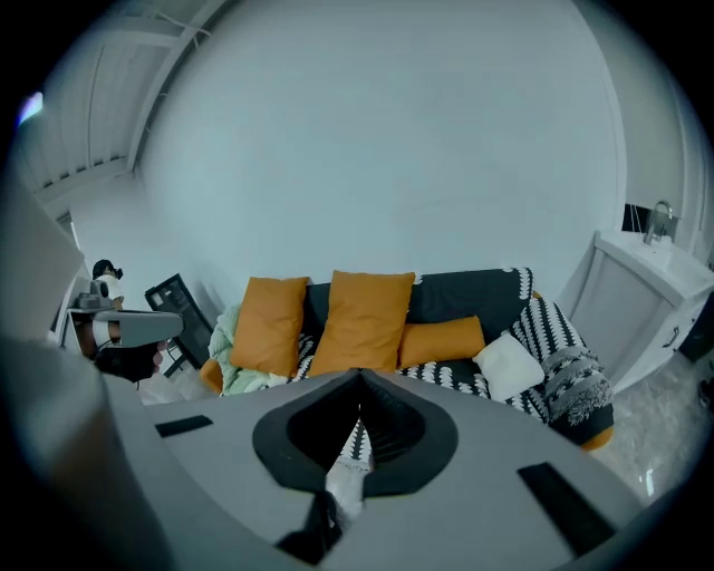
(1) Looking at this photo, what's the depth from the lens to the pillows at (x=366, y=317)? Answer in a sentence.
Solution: Its depth is about 0.613 metres.
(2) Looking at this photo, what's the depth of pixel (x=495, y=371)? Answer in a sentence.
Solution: Its depth is about 0.447 metres.
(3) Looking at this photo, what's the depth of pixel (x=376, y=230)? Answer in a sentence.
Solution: Its depth is about 0.696 metres.
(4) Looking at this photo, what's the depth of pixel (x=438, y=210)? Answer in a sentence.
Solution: Its depth is about 0.583 metres.
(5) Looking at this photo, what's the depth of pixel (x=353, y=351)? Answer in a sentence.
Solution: Its depth is about 0.592 metres.
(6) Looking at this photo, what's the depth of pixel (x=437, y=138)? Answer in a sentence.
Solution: Its depth is about 0.449 metres.
